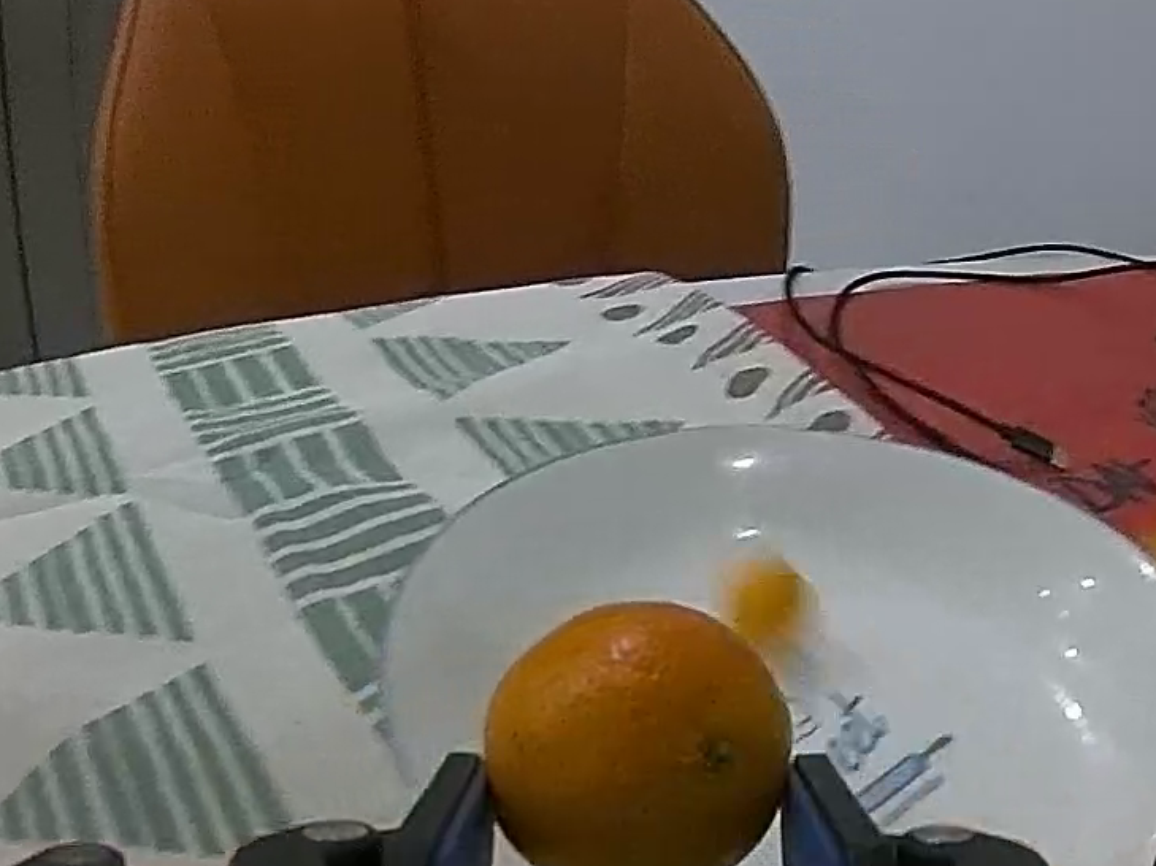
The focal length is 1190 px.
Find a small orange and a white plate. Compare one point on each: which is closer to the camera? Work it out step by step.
Small orange: at (635, 749), depth ≈ 12.4 cm
White plate: at (1048, 692), depth ≈ 28.9 cm
Comparison: 12.4 < 28.9
Closer to the camera: small orange
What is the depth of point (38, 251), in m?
1.466
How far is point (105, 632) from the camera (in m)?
0.296
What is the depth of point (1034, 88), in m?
0.946
